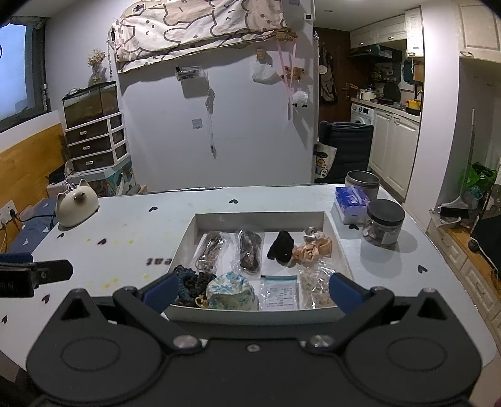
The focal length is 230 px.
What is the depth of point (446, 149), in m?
1.231
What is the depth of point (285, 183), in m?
1.443
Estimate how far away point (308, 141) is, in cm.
129.8
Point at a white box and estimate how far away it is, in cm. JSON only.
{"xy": [272, 222], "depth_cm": 56.1}
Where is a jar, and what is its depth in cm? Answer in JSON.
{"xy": [381, 229], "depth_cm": 47.2}
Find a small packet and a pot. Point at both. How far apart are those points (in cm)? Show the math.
Small packet: at (279, 291), depth ≈ 40.1 cm
Pot: at (366, 180), depth ≈ 68.9 cm
Difference across the image ≈ 40.6 cm
Depth difference = 68.9 − 40.1 = 28.8 cm
Straight-line distance = √(difference across the image² + depth difference²) = √(40.6² + 28.8²) = 49.8 cm
